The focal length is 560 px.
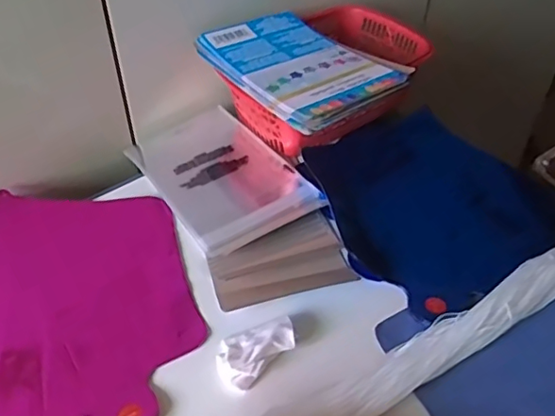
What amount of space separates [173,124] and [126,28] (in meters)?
0.12

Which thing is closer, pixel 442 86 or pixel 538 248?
pixel 538 248

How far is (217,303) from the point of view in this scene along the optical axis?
17.97 inches

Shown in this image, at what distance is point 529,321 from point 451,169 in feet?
0.58

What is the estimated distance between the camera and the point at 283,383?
0.41 meters

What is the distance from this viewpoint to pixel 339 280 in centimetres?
46.7

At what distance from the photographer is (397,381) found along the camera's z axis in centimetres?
39.8

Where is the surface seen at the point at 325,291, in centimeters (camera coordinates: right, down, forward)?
(3.7, 6.7, 45.9)

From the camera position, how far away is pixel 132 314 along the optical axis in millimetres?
446

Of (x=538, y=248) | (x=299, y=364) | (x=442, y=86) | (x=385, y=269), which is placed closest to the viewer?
(x=299, y=364)

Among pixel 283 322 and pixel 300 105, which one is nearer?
pixel 283 322

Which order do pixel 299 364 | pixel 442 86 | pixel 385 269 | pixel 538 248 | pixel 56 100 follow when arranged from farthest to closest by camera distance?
1. pixel 442 86
2. pixel 56 100
3. pixel 538 248
4. pixel 385 269
5. pixel 299 364

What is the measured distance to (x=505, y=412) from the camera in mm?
402

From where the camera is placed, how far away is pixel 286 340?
1.379ft

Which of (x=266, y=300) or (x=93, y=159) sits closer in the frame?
(x=266, y=300)

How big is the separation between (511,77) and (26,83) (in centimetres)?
93.6

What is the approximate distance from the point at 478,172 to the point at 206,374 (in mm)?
331

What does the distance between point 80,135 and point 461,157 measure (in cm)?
45.3

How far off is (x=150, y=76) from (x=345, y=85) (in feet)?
0.85

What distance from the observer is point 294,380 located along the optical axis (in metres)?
0.41

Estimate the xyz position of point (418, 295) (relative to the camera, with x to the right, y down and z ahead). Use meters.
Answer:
(0.113, 0.070, 0.466)

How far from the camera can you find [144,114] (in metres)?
0.66

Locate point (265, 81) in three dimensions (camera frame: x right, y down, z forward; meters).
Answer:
(-0.011, -0.117, 0.514)
